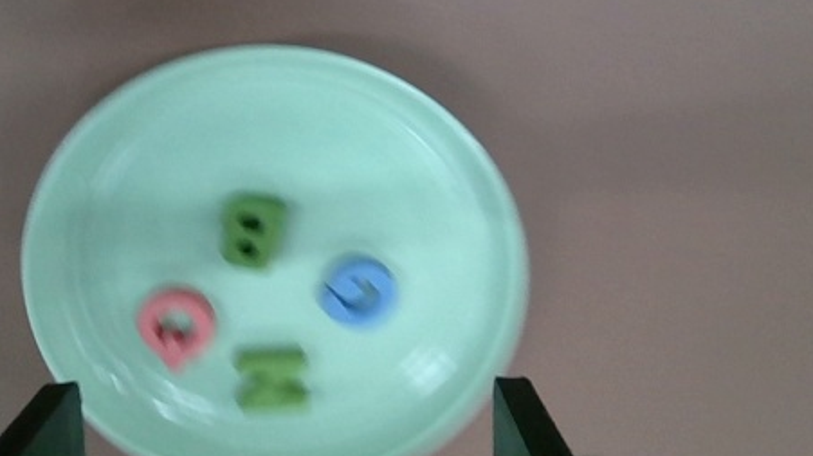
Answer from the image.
1. How far is the plate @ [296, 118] from the end effector fingertips?
a. 5.2 in
b. 3.3 in
a
